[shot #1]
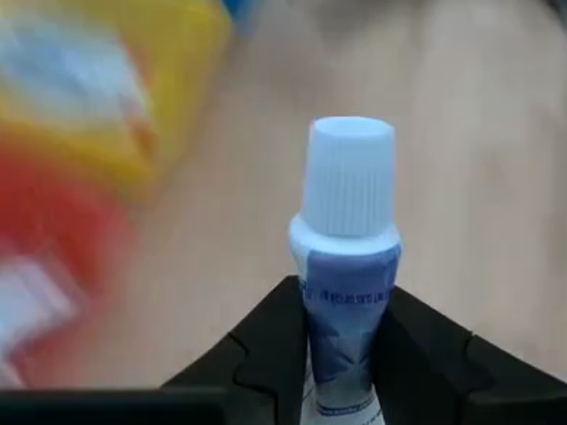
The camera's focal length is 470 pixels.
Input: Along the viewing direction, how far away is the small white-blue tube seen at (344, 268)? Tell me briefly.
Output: Roughly 0.081 m.
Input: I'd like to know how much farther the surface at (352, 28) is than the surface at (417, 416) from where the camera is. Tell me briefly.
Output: Something like 0.256 m.
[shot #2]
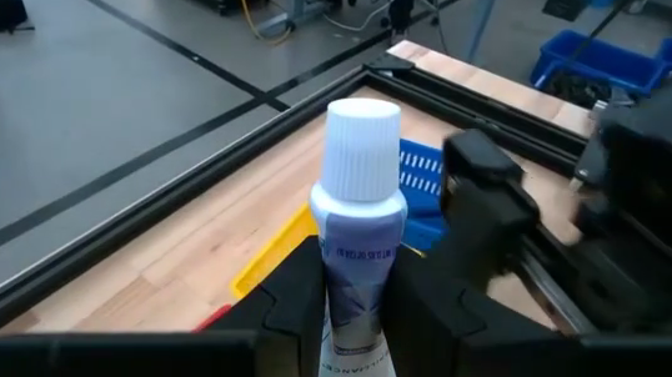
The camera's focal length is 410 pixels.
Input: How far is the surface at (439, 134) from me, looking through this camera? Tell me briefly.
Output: Looks like 0.540 m.
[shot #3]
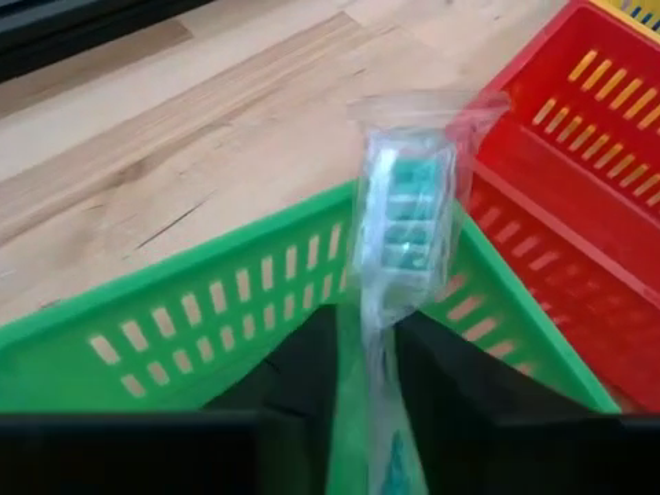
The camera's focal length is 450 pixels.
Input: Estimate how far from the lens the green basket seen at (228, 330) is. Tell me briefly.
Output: Roughly 0.128 m from the viewpoint.
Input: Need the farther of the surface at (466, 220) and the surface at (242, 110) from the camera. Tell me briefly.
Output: I think the surface at (242, 110).
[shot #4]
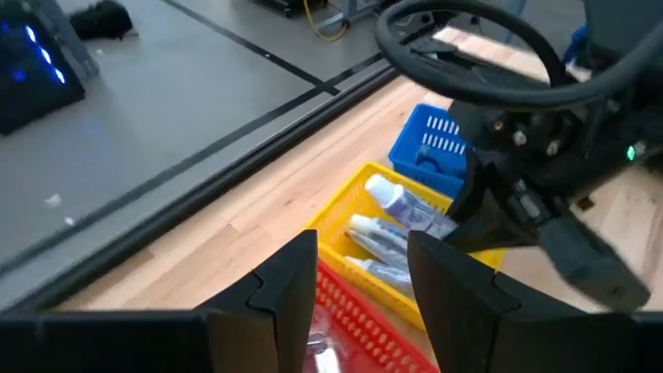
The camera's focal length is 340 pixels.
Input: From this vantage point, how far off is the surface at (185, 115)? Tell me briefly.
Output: Roughly 1.871 m from the viewpoint.
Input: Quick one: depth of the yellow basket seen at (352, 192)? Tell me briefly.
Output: Roughly 0.345 m from the viewpoint.
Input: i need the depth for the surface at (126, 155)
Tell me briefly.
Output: About 1.656 m.
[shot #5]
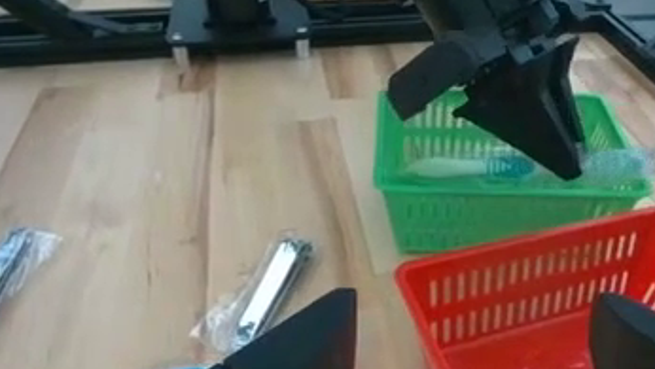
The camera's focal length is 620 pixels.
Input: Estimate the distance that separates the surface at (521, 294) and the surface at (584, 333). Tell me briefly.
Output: Just about 0.040 m.
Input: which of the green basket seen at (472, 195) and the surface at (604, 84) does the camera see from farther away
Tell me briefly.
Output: That's the surface at (604, 84).
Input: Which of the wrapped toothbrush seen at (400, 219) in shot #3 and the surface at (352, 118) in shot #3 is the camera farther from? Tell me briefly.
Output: I'd go with the surface at (352, 118) in shot #3.
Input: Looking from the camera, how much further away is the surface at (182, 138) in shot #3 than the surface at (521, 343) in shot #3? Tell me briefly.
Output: My estimate is 0.075 m.
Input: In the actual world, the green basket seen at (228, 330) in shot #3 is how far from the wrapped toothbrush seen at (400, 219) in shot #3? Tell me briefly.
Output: Just about 0.060 m.
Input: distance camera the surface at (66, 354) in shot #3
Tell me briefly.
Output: 0.094 m or so.
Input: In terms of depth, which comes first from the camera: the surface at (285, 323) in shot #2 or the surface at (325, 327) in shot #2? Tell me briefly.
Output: The nearer one is the surface at (285, 323) in shot #2.
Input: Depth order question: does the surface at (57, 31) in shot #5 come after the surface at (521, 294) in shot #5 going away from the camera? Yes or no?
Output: Yes.
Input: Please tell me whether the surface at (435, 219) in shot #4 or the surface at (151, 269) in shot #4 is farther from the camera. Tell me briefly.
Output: The surface at (151, 269) in shot #4 is farther.
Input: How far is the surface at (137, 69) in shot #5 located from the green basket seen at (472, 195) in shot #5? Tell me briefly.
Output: Roughly 0.355 m.
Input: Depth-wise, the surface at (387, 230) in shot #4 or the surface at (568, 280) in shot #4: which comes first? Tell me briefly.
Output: The surface at (568, 280) in shot #4 is nearer the lens.
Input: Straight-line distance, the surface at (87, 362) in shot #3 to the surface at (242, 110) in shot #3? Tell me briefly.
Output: It comes to 0.127 m.
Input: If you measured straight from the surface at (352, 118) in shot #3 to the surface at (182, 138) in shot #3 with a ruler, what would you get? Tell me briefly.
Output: Around 0.073 m.
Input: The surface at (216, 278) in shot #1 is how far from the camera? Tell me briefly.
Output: Maybe 0.231 m.
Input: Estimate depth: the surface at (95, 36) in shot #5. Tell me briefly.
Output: The surface at (95, 36) in shot #5 sits about 0.575 m away.
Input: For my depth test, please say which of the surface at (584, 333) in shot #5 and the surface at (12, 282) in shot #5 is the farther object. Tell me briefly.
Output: It would be the surface at (12, 282) in shot #5.
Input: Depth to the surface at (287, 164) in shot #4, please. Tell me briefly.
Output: The camera is 0.426 m from the surface at (287, 164) in shot #4.
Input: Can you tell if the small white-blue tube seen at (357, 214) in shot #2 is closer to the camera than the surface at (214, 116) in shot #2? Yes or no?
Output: Yes.
